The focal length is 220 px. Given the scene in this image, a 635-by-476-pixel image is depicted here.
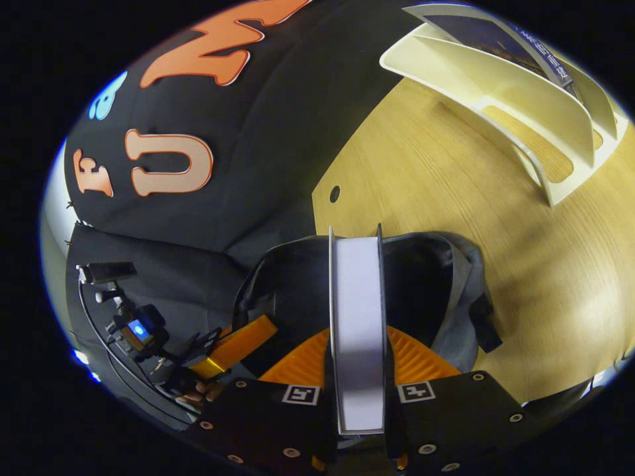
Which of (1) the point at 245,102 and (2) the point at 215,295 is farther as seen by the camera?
(2) the point at 215,295

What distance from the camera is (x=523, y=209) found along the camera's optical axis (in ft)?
0.512

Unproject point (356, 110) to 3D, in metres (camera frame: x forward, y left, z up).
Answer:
(0.503, -0.096, 0.420)

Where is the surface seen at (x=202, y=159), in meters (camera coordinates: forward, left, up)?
(0.545, 0.367, 0.271)

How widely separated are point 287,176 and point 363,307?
0.684 meters

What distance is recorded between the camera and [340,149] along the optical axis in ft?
2.151

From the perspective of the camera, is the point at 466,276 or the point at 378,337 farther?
the point at 466,276

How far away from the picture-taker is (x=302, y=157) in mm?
655

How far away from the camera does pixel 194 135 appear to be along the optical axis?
17.95 inches

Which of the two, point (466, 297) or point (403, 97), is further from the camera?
point (403, 97)

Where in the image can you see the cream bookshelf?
(520, 86)

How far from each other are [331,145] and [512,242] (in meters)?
0.605

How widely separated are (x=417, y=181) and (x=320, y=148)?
402 millimetres

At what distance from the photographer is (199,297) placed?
3.054ft

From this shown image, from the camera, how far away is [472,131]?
0.739ft

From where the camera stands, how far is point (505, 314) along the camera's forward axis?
15.8 cm

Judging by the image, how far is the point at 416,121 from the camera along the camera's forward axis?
347 mm

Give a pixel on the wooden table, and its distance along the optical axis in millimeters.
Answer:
[520,265], 153 millimeters

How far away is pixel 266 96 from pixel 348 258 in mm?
529
